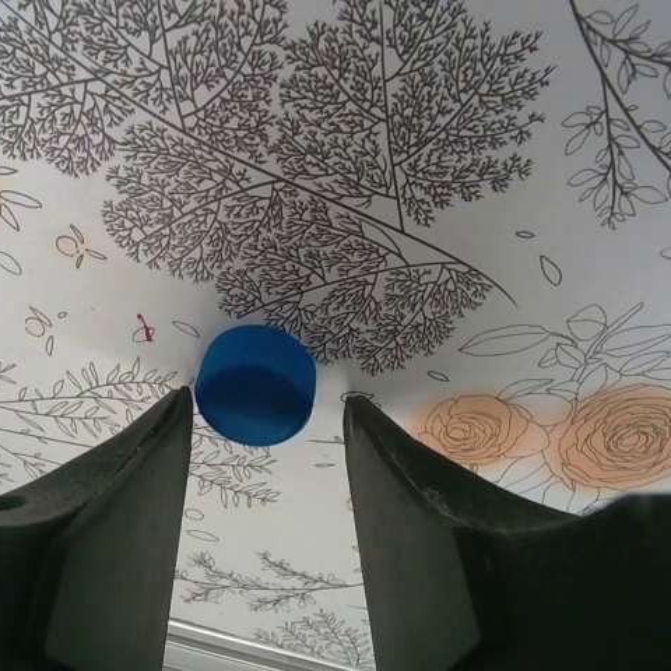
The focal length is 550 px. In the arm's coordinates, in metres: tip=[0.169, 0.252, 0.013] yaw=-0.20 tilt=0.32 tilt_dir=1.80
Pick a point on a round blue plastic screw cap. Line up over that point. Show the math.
Round blue plastic screw cap: at (257, 378)
Where the gripper would land: (267, 403)
Gap right in the image ≈ 0.000 m
Gap up in the image ≈ 0.016 m
Image right, in the arm's axes = (cos(yaw), sin(yaw)) = (cos(-0.20), sin(-0.20)) = (0.980, -0.199)
Image up, in the arm's axes = (-sin(yaw), cos(yaw)) = (0.199, 0.980)
Move = gap right × image right + gap up × image up = 0.000 × (0.980, -0.199) + 0.016 × (0.199, 0.980) = (0.003, 0.016) m
New position = tip + move = (0.169, 0.252) + (0.003, 0.016) = (0.172, 0.268) m
Distance to move = √(0.003² + 0.016²) = 0.016 m
Already lined up (within 0.02 m)? 0.016 < 0.02, so yes
